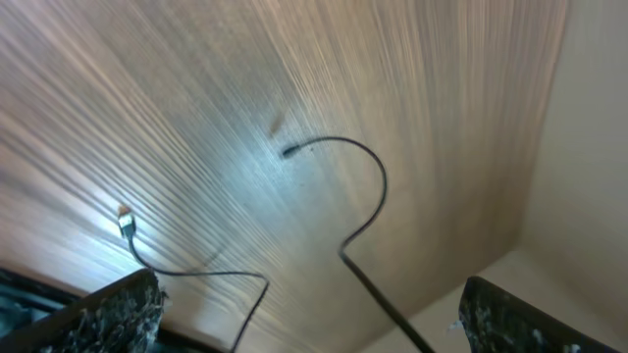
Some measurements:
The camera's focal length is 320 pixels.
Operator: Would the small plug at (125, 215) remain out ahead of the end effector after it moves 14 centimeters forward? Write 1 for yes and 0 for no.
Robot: 1
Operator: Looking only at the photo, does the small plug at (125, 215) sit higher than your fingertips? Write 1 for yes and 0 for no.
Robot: 1.
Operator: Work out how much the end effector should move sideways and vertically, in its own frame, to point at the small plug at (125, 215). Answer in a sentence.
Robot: The gripper should go 20.4 centimeters to the left and 11.5 centimeters down.
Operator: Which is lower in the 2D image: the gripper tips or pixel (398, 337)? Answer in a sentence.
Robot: In the 2D image, pixel (398, 337) appears lower than the gripper tips.
